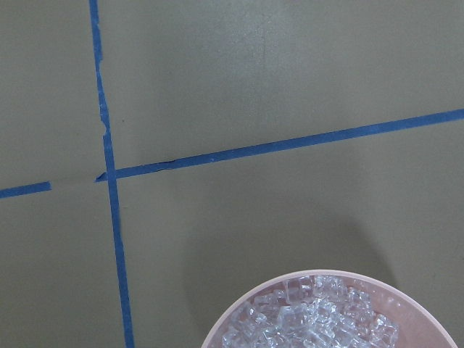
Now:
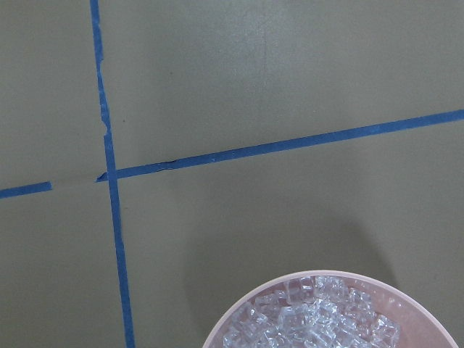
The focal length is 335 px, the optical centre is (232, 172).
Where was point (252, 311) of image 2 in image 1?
[251, 310]
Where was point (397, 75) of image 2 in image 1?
[396, 74]
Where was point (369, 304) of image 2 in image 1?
[368, 303]
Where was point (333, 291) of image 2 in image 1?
[332, 290]
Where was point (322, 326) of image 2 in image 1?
[322, 326]
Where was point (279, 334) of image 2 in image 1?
[278, 334]
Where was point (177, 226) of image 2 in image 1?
[176, 226]
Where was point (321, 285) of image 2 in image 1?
[320, 284]
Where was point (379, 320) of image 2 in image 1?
[378, 319]
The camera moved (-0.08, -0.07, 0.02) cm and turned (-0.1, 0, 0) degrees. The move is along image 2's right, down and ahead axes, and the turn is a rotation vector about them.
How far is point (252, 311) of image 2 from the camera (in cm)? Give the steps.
In image 1: (251, 310)
Lens distortion: small
With the camera's turn undone = (251, 310) rotated by (0.1, 0, 0) degrees = (251, 309)
Disparity in y = 309 - 311 = -2 px, too small to triangulate
Depth ~ 28.6 cm
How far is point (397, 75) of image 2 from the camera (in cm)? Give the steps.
In image 1: (396, 74)
Lens distortion: small
With the camera's turn undone = (396, 74) rotated by (0.1, 0, 0) degrees = (396, 73)
Disparity in y = 73 - 75 = -2 px, too small to triangulate
Depth ~ 34.5 cm
